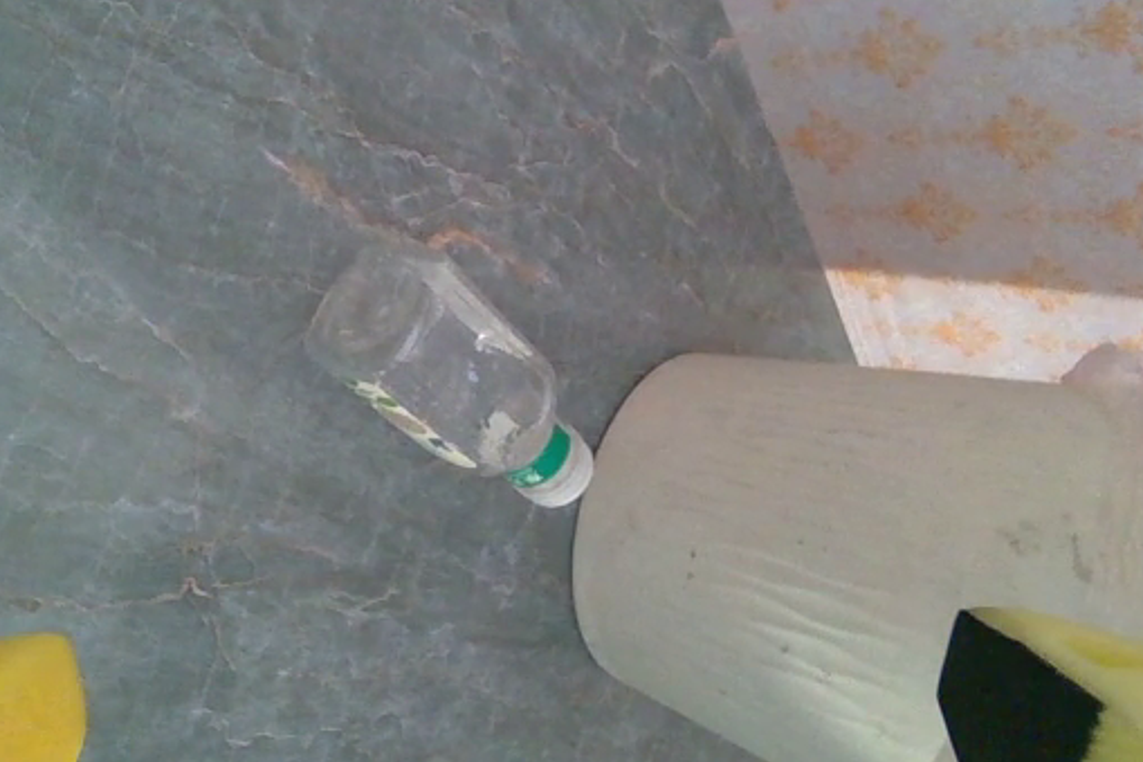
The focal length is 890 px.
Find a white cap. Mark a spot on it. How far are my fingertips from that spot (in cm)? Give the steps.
Where the fingertips would meet: at (507, 655), depth ≈ 9.4 cm
White cap: at (564, 488), depth ≈ 43.1 cm
Forward = object depth − fingertip depth = 43.1 − 9.4 = 33.7 cm
Right of the fingertips ≈ 3.2 cm
Down from the fingertips ≈ 4.4 cm
Straight-line distance = √(forward² + right² + down²) = √(33.7² + 3.2² + 4.4²) = 34.1 cm
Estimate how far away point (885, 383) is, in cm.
47.1
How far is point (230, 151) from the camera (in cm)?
32.7
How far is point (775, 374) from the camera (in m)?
0.515
